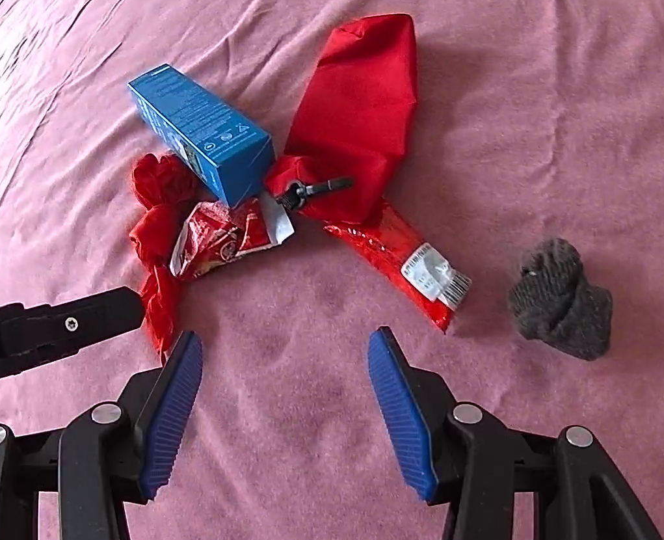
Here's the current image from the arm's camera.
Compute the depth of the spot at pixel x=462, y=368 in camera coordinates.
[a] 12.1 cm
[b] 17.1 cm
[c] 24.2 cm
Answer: c
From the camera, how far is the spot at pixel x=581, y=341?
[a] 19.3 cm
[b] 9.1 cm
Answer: a
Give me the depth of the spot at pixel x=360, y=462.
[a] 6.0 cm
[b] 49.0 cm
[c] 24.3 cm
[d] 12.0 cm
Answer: c
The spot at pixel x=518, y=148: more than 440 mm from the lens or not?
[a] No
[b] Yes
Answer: a
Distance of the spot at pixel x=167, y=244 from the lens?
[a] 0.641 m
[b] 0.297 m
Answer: b
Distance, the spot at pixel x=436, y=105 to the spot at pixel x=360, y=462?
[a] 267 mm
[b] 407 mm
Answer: a
